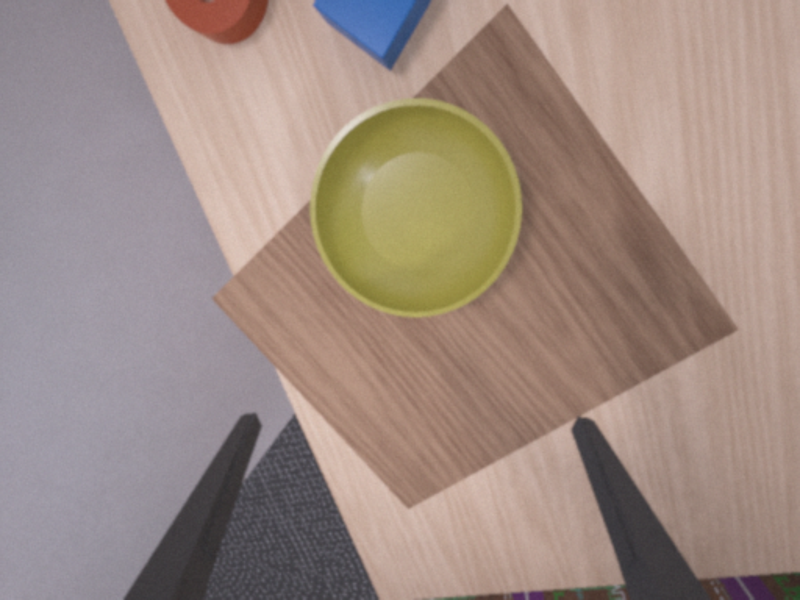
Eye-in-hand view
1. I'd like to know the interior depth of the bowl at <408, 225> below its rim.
31 millimetres
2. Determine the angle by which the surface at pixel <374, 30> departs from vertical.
90°
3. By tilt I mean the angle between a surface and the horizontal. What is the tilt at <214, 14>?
0°
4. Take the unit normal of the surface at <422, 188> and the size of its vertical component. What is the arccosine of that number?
0°
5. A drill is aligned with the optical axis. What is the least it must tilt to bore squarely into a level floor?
19°
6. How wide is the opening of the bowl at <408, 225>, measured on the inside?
127 millimetres
